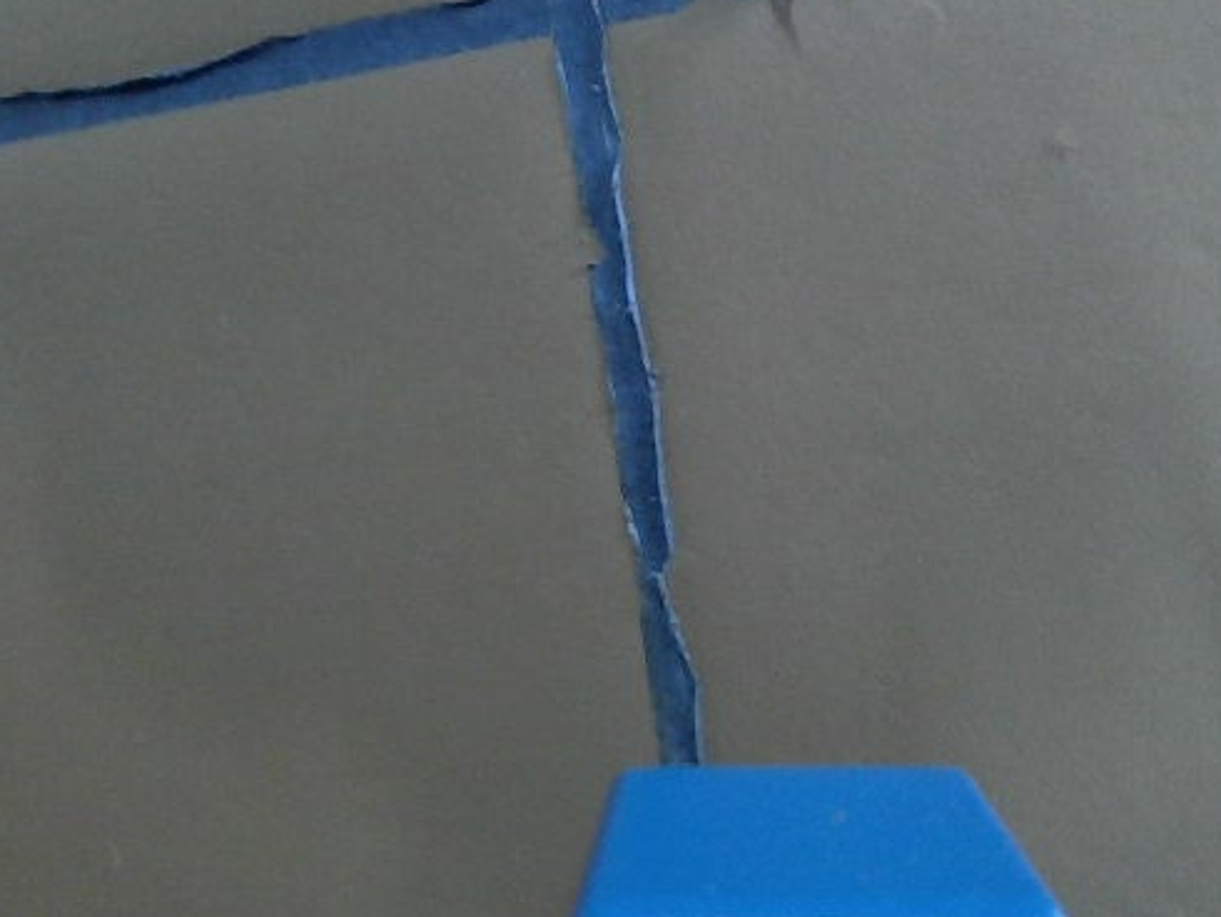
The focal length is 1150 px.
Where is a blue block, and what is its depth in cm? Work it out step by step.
Location: (753, 895)
Opposite edges: (584, 894), (1047, 894)
Apparent size = 1047 - 584 = 463 px
Physical size ≈ 4.2 cm
Distance = focal length · physical size / apparent size = 1150 · 4.2 / 463 = 10.4 cm
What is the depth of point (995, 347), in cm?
20.0
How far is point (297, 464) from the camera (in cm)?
21.3
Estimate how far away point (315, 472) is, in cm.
21.3
